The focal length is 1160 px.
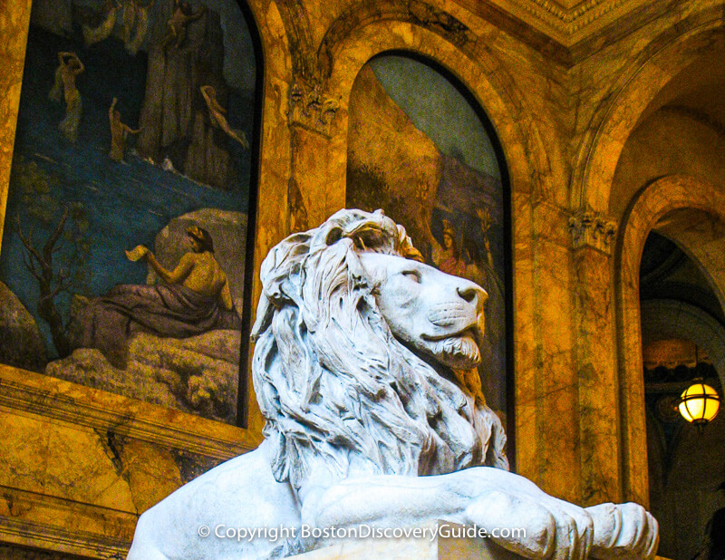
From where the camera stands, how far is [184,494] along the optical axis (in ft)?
10.4

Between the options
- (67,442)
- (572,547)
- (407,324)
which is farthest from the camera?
(67,442)

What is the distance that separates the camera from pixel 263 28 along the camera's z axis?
9.48m

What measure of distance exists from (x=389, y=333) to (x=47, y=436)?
14.7 feet

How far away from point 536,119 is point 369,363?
8971 millimetres

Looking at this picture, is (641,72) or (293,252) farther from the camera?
(641,72)

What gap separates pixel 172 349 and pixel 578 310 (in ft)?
14.9

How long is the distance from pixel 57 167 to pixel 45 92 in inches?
21.7

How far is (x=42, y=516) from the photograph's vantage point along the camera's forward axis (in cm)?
679

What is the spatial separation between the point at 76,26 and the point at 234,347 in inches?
101

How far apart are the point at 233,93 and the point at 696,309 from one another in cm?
858

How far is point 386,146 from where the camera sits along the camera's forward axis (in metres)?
10.3

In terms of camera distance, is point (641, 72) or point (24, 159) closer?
point (24, 159)

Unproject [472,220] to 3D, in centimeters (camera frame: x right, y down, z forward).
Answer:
(103, -56, 1084)

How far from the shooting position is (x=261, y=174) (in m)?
8.97

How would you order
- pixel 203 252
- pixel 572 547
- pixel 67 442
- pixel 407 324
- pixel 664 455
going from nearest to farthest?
pixel 572 547 → pixel 407 324 → pixel 67 442 → pixel 203 252 → pixel 664 455

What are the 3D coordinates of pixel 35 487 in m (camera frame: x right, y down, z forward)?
(-1.94, 1.23, 6.85)

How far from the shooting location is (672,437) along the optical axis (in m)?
17.6

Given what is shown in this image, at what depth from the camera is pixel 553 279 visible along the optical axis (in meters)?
11.0

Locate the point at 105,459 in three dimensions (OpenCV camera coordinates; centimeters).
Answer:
(-160, 112, 721)

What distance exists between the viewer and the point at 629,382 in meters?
11.1

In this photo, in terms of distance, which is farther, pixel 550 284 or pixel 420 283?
pixel 550 284

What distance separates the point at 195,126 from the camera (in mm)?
8828
